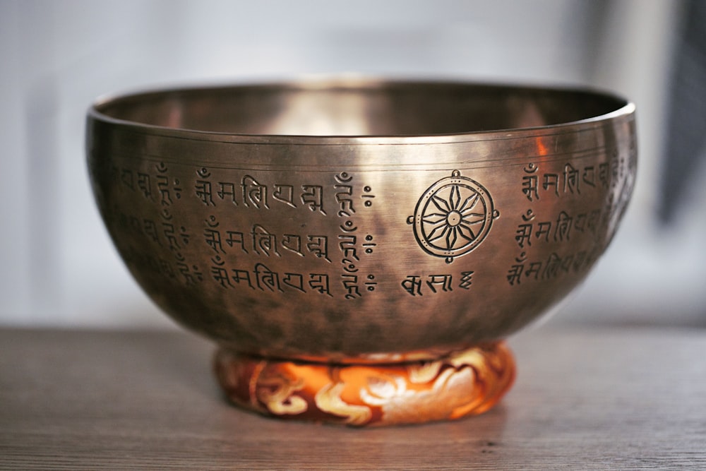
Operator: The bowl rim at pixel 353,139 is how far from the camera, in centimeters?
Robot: 40.4
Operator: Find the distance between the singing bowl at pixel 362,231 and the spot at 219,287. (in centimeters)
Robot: 5.6
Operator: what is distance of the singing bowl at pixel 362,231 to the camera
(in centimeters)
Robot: 41.0
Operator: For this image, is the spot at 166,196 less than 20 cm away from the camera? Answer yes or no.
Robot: No.
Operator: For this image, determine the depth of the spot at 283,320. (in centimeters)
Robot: 43.4
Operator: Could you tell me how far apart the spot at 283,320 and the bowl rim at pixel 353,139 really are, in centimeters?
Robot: 6.9
